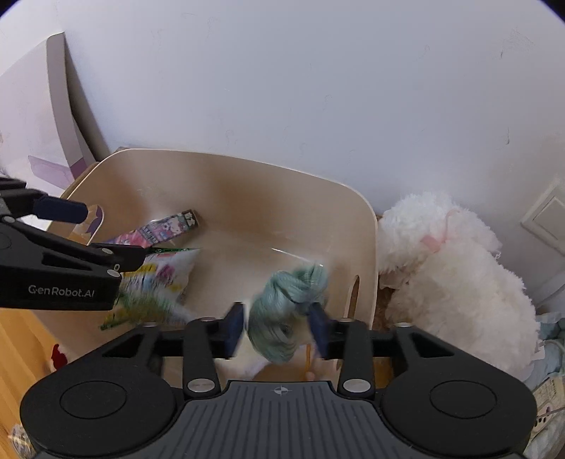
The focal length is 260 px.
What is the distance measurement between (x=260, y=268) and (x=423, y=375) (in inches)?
10.07

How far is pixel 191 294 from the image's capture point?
280 mm

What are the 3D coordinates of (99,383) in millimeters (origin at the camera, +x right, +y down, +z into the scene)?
(-46, 34, 48)

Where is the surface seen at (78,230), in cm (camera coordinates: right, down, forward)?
(-22.6, -2.0, 22.6)

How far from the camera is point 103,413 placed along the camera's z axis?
3.8cm

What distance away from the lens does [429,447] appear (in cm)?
3.3

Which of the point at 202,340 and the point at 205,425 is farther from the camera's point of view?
the point at 202,340

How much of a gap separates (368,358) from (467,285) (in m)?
0.18

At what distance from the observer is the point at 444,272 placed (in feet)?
0.66

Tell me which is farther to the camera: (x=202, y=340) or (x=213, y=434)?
(x=202, y=340)

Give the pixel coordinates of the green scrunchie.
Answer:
[286, 307]

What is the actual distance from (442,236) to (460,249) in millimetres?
25

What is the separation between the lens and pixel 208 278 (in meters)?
0.29

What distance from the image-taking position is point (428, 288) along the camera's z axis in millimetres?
208

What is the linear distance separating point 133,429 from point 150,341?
4.0 centimetres

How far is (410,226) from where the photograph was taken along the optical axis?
9.29 inches

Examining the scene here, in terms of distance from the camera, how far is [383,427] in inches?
1.64

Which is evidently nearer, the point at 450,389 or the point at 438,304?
the point at 450,389
